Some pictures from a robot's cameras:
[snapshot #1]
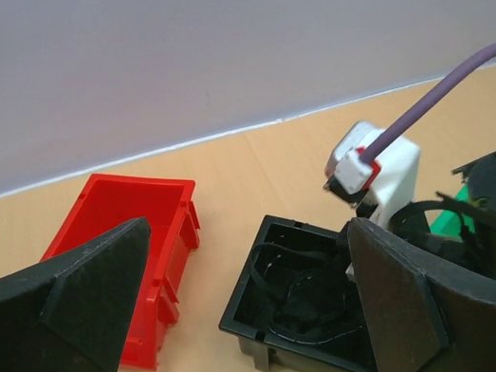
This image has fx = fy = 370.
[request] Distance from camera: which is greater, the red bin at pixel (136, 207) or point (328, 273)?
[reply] red bin at pixel (136, 207)
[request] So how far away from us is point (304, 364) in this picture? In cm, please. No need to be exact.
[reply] 31
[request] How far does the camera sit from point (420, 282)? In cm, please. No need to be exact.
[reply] 8
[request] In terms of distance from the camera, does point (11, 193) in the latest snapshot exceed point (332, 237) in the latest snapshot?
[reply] yes
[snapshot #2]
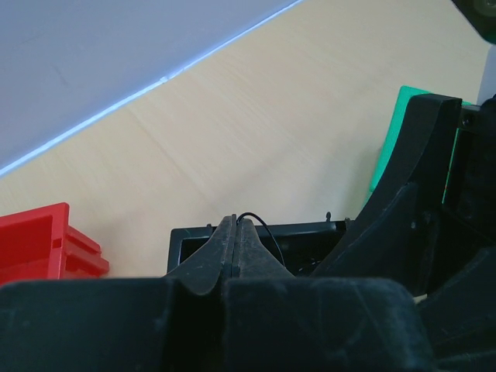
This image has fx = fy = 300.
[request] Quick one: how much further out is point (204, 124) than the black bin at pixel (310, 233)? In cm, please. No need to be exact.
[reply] 15
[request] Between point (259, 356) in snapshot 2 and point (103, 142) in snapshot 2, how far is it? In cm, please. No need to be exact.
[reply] 38
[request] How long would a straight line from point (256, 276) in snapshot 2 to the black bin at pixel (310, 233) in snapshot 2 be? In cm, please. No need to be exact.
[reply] 14
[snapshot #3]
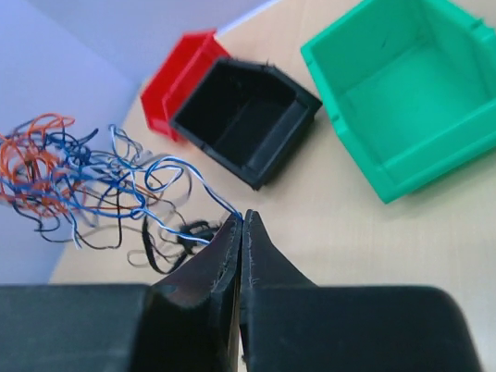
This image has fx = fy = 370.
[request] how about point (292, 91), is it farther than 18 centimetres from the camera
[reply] yes
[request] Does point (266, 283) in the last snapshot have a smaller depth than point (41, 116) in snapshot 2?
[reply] yes
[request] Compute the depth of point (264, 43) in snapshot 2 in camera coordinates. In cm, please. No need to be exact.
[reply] 43
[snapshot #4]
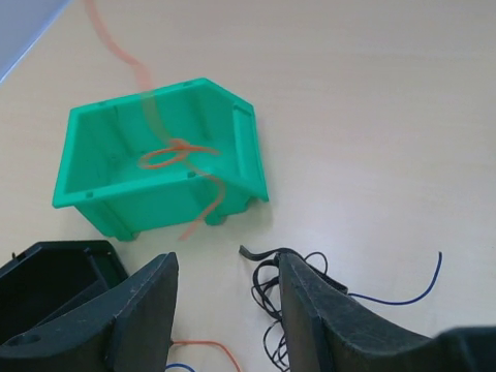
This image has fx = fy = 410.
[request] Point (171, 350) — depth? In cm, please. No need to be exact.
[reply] 33
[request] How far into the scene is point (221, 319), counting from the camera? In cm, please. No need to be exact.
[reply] 33
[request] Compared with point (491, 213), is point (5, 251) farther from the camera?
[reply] yes
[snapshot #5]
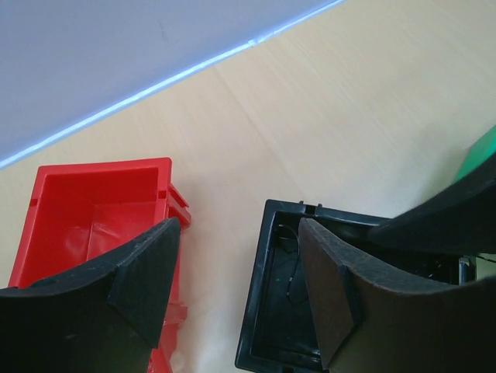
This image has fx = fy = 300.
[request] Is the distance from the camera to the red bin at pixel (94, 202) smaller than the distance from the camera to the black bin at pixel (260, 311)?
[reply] no
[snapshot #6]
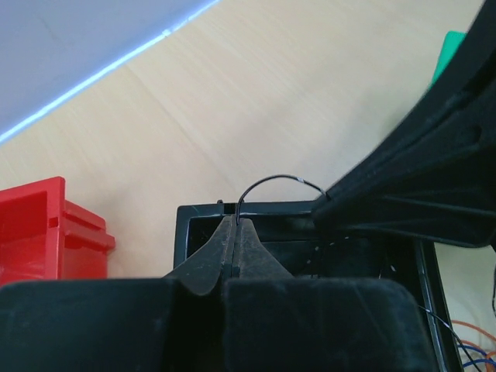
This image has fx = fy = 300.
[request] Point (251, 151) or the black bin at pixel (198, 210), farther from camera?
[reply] point (251, 151)
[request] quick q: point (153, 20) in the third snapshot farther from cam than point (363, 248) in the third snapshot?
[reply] yes
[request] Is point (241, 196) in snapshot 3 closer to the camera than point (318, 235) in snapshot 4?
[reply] no
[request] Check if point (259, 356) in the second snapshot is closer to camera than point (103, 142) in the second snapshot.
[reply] yes
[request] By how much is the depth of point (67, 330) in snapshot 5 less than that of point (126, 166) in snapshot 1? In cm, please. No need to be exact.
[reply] 48
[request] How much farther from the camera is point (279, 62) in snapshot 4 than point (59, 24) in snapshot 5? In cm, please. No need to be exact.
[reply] 23
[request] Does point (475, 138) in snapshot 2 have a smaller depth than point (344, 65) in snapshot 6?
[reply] yes
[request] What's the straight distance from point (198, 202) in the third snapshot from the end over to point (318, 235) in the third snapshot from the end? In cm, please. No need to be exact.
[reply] 11
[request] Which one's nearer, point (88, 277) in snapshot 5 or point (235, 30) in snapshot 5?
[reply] point (88, 277) in snapshot 5
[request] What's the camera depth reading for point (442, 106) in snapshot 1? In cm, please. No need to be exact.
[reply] 58
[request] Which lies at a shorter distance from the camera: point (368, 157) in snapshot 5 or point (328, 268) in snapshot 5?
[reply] point (328, 268) in snapshot 5
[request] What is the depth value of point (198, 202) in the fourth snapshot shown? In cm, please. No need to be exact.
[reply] 35
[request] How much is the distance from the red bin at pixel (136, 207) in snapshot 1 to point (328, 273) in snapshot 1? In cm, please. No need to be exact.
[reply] 23
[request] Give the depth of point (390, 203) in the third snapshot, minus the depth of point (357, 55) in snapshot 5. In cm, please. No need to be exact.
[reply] -8
